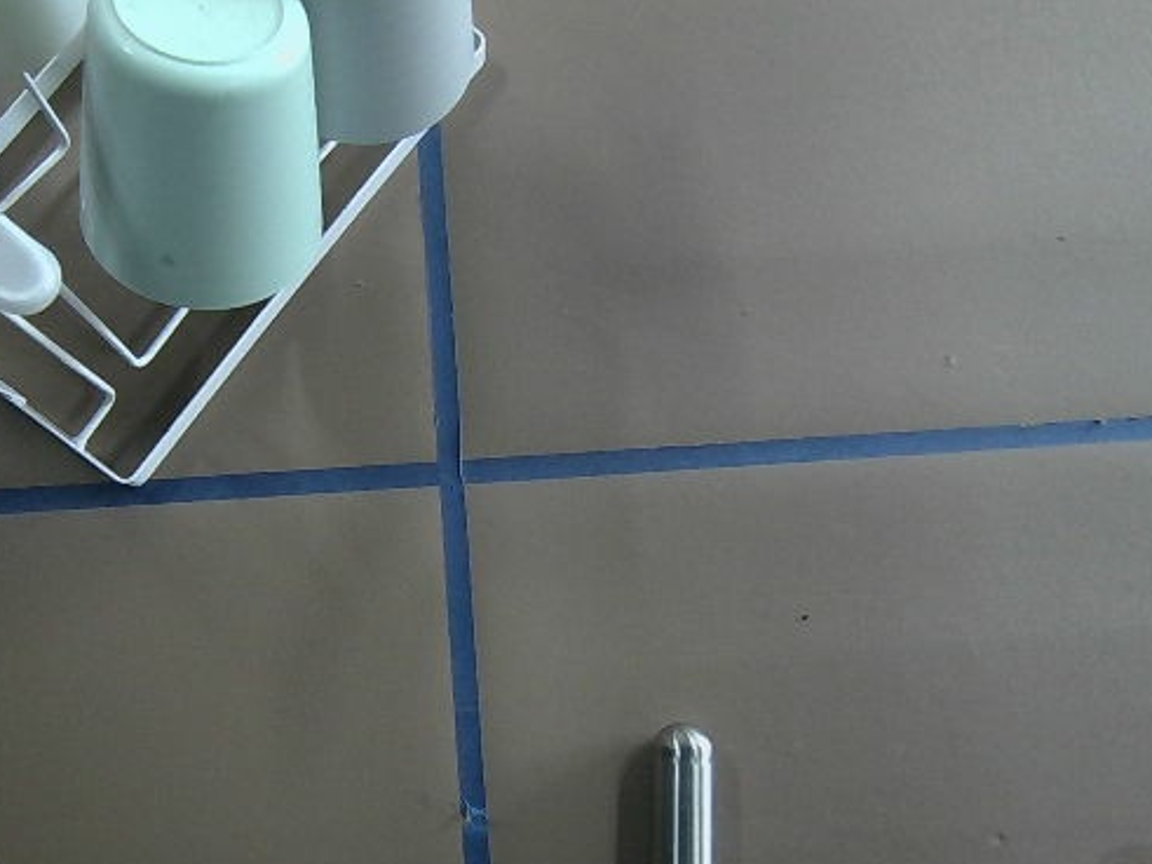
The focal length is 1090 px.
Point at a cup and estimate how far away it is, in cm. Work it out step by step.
Location: (198, 106)
Endpoints: (83, 125), (315, 125)
Apparent size = 315 - 83 = 232 px
True size ≈ 6.3 cm
Distance = focal length * true size / apparent size = 1090 * 6.3 / 232 = 29.6 cm
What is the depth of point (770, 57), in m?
0.450
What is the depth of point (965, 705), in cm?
43.1
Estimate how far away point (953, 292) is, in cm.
44.5
